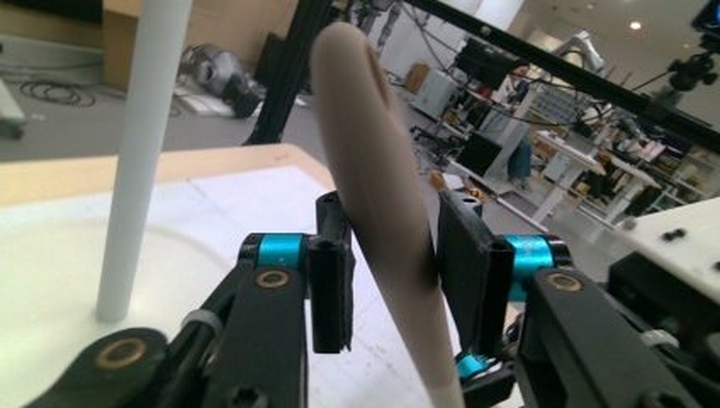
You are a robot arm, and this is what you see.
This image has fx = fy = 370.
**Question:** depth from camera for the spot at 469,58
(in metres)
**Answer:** 3.724 m, roughly.

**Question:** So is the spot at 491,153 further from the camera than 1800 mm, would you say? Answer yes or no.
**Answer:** yes

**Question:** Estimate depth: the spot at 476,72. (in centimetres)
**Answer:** Depth: 373.3 cm.

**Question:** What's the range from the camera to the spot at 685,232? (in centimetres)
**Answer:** About 17.7 cm from the camera.

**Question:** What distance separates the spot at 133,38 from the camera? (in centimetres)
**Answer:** Estimated at 179.8 cm.

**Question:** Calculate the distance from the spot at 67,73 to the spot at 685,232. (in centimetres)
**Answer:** 238.0 cm or so.

